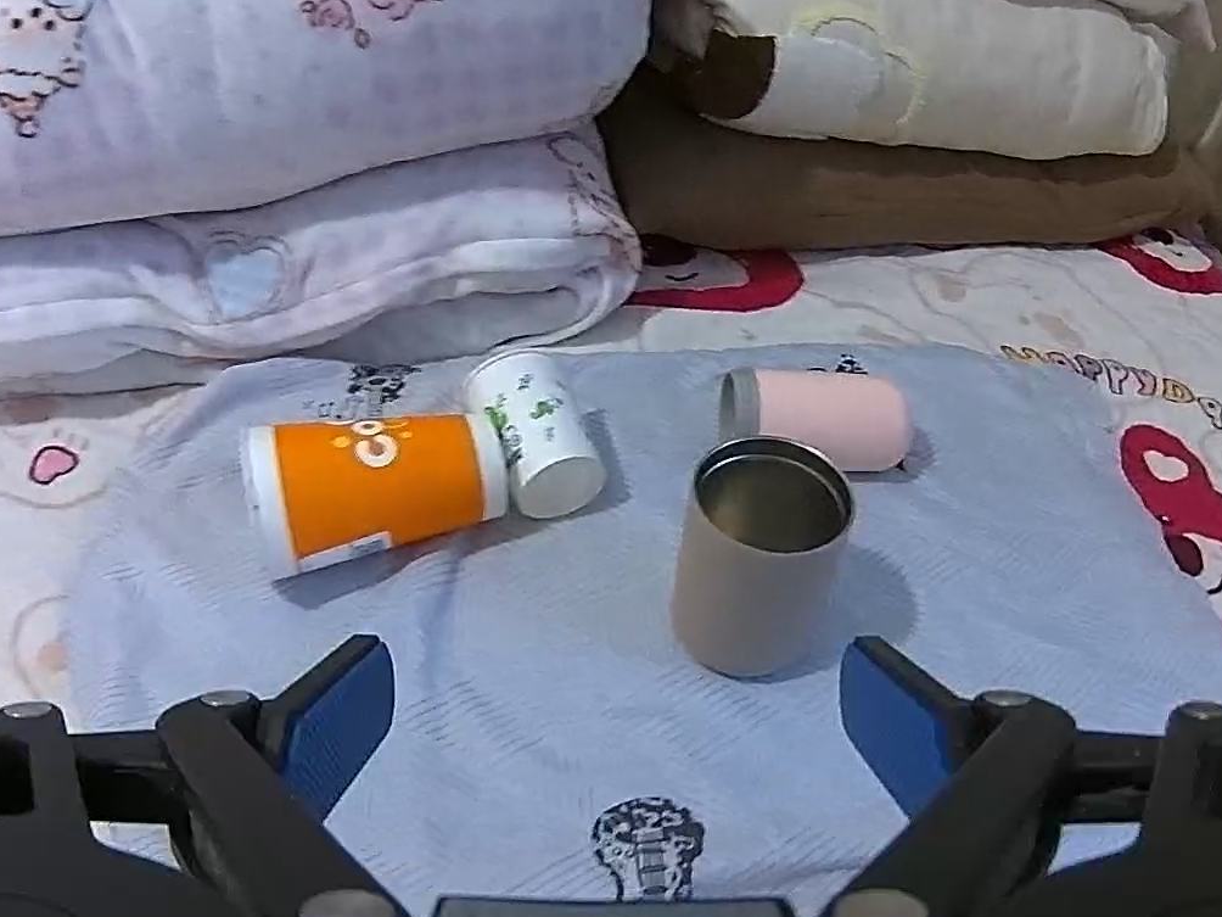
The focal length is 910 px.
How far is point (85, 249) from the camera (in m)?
0.528
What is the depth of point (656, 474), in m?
0.551
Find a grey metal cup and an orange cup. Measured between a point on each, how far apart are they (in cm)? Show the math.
Grey metal cup: at (768, 514), depth ≈ 42.6 cm
Orange cup: at (336, 492), depth ≈ 44.2 cm
Gap across the image ≈ 21.2 cm
Depth gap = 44.2 - 42.6 = 1.6 cm
Straight-line distance = √(gap across the image² + depth gap²) = √(21.2² + 1.6²) = 21.3 cm
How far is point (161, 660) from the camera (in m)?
0.427
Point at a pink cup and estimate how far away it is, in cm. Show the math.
Location: (850, 420)
Edge pixels: (720, 416), (911, 425)
Size in the image = √((911 - 720)² + (425 - 416)²) = 191 px
Actual size ≈ 11.7 cm
Depth = focal length · actual size / size in the image = 910 · 11.7 / 191 = 55.7 cm
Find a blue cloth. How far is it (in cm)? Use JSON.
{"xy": [559, 750], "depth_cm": 41.1}
